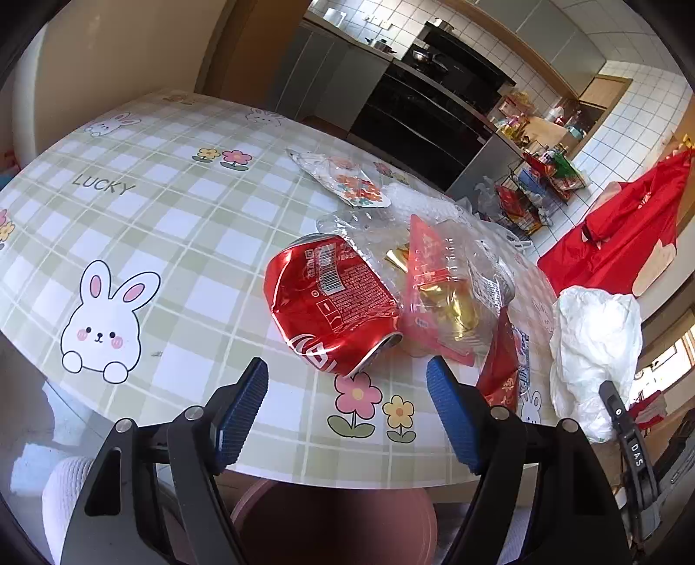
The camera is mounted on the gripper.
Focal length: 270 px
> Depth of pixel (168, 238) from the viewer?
Around 19.2 centimeters
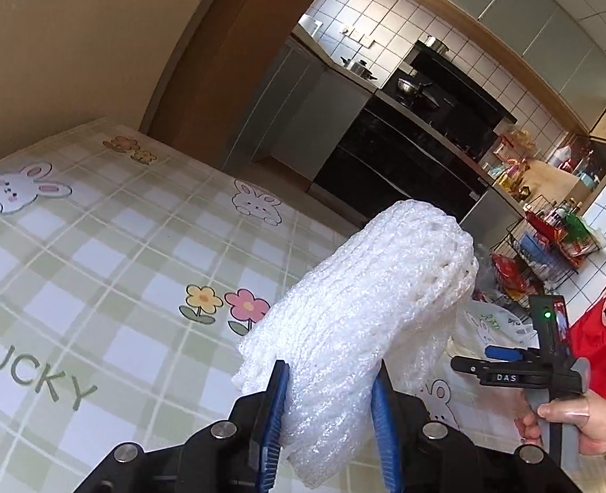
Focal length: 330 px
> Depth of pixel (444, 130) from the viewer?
Around 212.5 centimeters
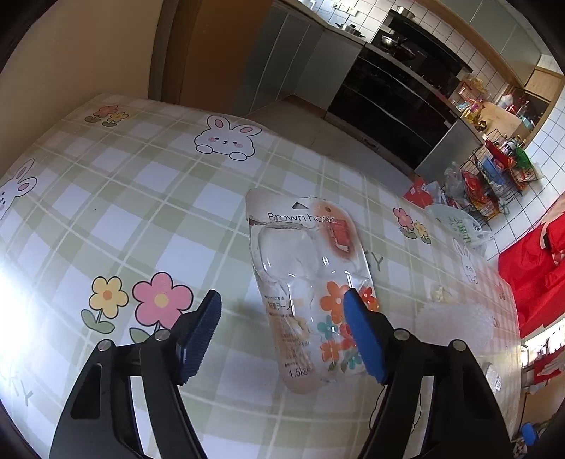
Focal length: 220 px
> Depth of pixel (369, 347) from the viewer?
Around 7.7 centimeters
